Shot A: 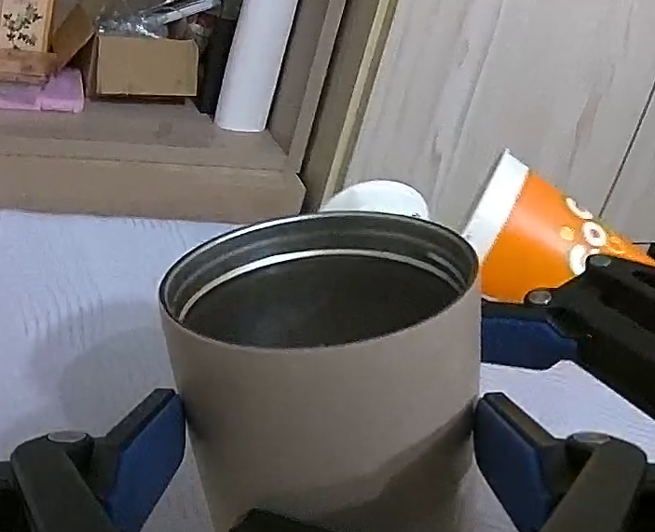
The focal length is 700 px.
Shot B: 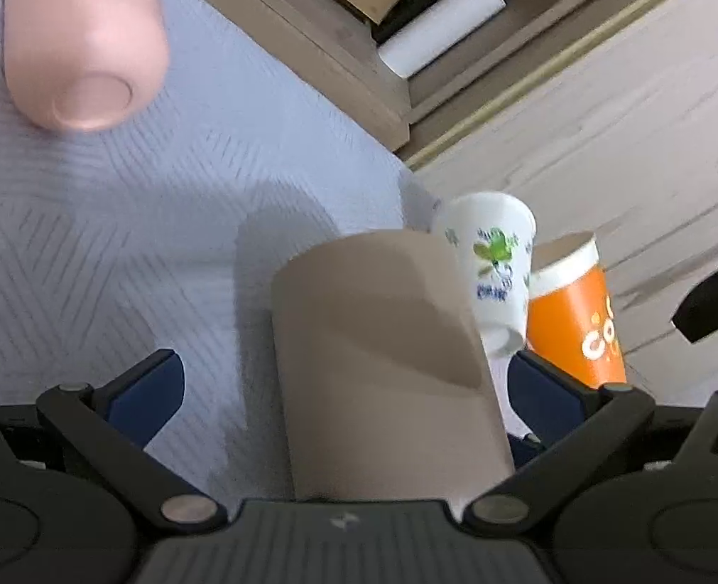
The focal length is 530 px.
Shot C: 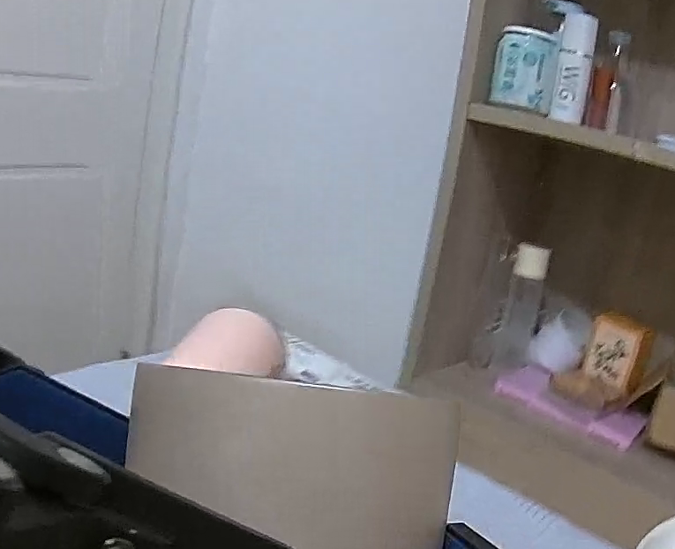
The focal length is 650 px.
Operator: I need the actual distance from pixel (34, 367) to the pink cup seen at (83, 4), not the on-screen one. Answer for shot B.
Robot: Best guess: 11 cm.
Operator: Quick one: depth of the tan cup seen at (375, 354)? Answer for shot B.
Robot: Roughly 16 cm from the viewpoint.
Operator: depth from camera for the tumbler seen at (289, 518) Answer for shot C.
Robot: Around 10 cm.
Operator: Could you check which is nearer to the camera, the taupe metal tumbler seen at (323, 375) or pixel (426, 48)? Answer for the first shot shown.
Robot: Looks like the taupe metal tumbler seen at (323, 375).
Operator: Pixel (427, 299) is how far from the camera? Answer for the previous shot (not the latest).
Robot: Its depth is about 17 cm.
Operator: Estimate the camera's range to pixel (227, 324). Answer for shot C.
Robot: 36 cm from the camera.
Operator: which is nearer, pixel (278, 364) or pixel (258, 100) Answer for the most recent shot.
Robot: Pixel (278, 364) is nearer.
